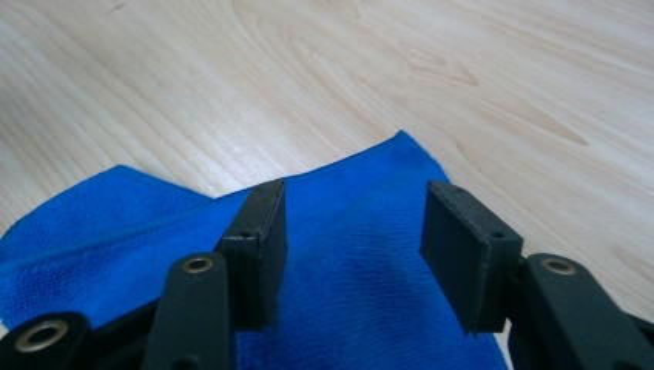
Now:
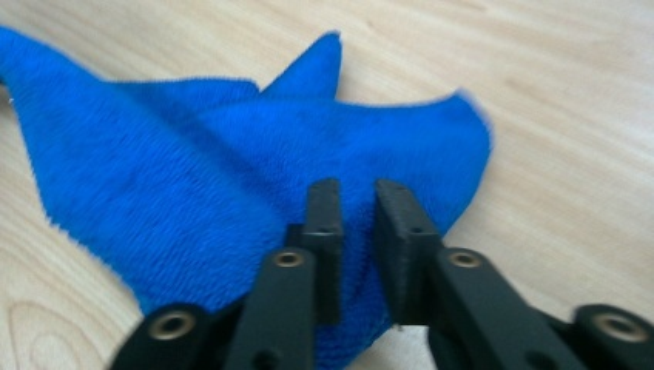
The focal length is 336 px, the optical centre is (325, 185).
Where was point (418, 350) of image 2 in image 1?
out of view
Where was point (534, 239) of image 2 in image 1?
out of view
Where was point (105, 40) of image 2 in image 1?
[169, 127]
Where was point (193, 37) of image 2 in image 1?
[265, 137]
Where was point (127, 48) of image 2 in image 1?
[192, 142]
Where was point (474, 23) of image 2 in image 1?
[574, 162]
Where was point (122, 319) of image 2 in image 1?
out of view
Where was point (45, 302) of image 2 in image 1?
out of view
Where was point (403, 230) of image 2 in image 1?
on the gripper
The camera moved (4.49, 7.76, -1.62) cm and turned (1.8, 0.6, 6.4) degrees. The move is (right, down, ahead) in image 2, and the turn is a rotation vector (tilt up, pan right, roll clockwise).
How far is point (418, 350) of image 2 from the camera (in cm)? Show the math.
Match in image 1: out of view, so can't triangulate
Depth by eye ~ 12.1 cm
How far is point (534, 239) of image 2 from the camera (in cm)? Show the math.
Match in image 1: out of view, so can't triangulate
Depth by eye ~ 13.8 cm
